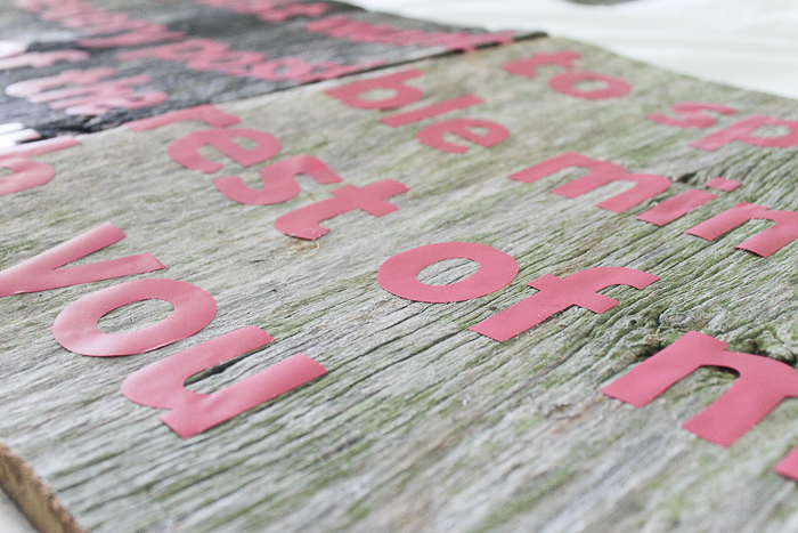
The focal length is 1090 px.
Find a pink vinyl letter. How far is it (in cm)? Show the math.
Pixel: (222, 401)
Edge pixels: (124, 396), (323, 366)
Apparent span = sqrt((323 - 124)**2 + (396 - 366)**2) = 201 px
Actual span ~ 4.8 cm
Distance from the camera = focal length * actual span / apparent span = 1090 * 4.8 / 201 = 26.0 cm
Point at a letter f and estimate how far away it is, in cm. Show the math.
Pixel: (562, 299)
Edge pixels: (471, 329), (651, 274)
Apparent span = sqrt((651 - 471)**2 + (329 - 274)**2) = 188 px
Actual span ~ 5.0 cm
Distance from the camera = focal length * actual span / apparent span = 1090 * 5.0 / 188 = 29.0 cm
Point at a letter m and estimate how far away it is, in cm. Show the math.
Pixel: (597, 180)
Edge pixels: (511, 175), (666, 190)
Apparent span = sqrt((666 - 511)**2 + (190 - 175)**2) = 156 px
Actual span ~ 5.2 cm
Distance from the camera = focal length * actual span / apparent span = 1090 * 5.2 / 156 = 36.3 cm
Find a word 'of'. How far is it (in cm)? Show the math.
Pixel: (501, 279)
Edge pixels: (377, 274), (658, 279)
Apparent span = sqrt((658 - 377)**2 + (279 - 274)**2) = 281 px
Actual span ~ 7.7 cm
Distance from the camera = focal length * actual span / apparent span = 1090 * 7.7 / 281 = 29.9 cm
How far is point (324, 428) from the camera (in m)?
0.25
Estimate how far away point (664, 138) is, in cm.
40.0
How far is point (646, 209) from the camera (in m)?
0.34
